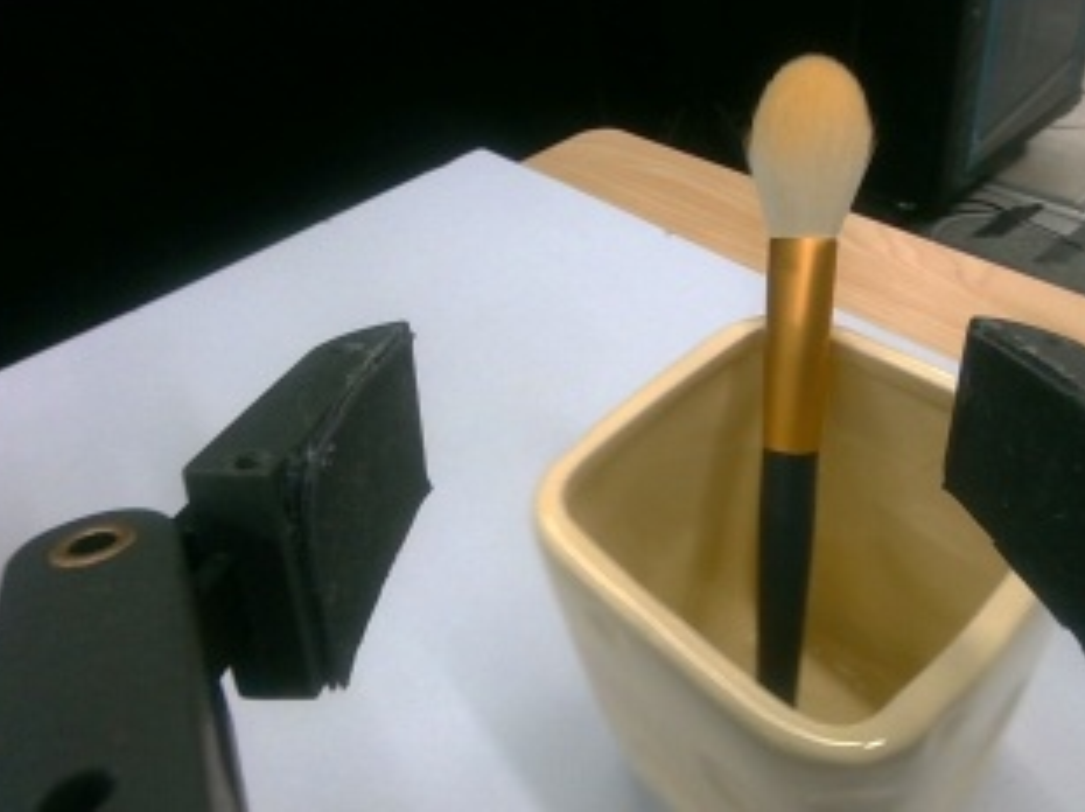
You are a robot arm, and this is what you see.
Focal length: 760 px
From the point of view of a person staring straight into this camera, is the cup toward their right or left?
Left
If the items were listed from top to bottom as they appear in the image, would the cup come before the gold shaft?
No
